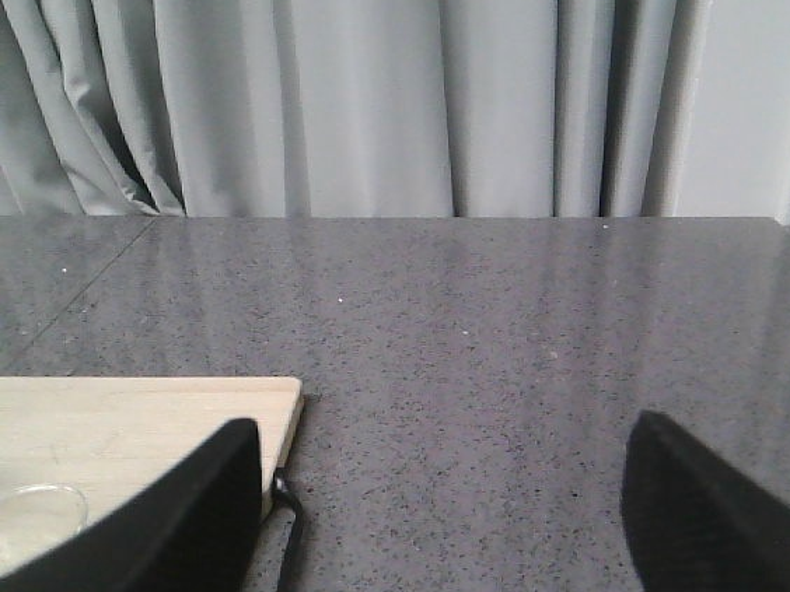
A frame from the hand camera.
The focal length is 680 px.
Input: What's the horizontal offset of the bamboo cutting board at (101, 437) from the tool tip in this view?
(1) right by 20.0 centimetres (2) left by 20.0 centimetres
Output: 2
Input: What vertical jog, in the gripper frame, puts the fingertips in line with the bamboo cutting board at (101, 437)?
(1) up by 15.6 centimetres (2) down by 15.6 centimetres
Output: 2
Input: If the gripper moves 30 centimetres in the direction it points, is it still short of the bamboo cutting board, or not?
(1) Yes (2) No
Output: 2
